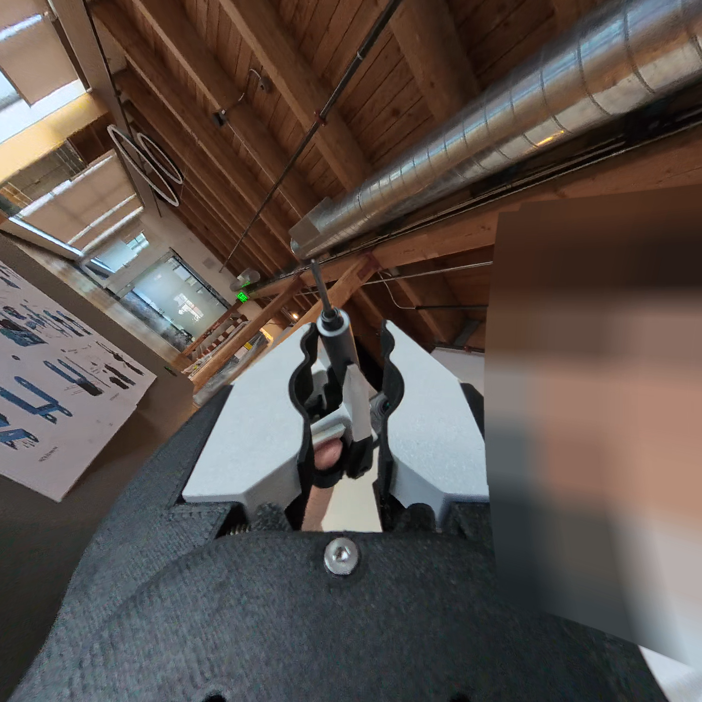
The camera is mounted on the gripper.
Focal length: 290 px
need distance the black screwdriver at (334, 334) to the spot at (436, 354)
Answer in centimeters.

362.3 centimeters

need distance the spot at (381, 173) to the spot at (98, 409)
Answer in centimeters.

225.5 centimeters

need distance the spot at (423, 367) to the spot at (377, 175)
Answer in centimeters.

239.8 centimeters

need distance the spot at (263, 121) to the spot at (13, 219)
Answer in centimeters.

478.9 centimeters

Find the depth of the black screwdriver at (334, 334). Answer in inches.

5.6 inches

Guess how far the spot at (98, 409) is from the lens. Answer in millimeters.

273 millimeters

